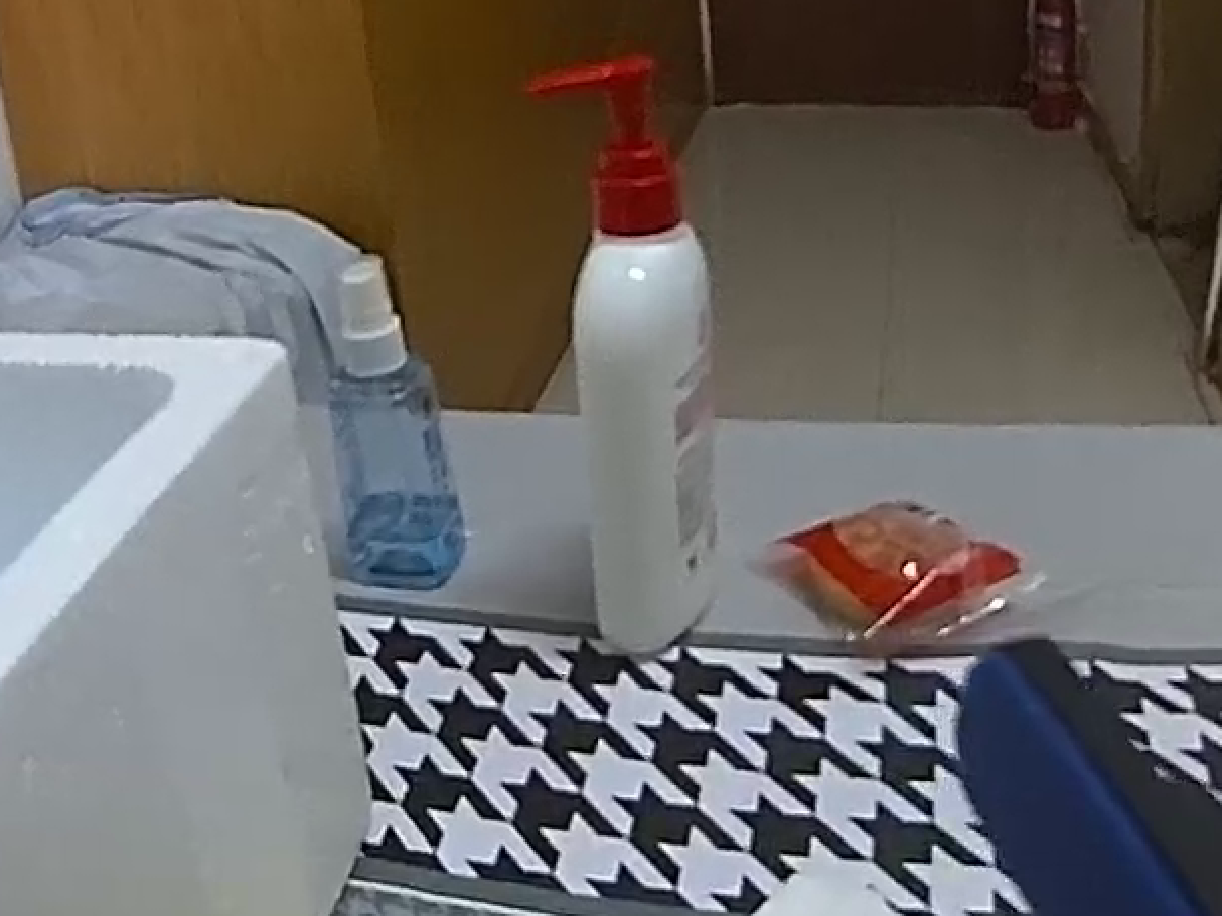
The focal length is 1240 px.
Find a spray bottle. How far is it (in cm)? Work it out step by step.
Position in the image: (647, 274)
Edge pixels: (574, 361), (709, 344)
Size in pixels = sqrt((709 - 574)^2 + (361 - 344)^2) = 136 px
Real size: about 4.4 cm
Depth = focal length * real size / size in pixels = 1240 * 4.4 / 136 = 40.1 cm
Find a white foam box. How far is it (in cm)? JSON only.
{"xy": [77, 520], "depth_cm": 23.2}
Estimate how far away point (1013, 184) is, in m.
2.97
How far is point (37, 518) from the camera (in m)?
0.32
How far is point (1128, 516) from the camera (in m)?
0.44
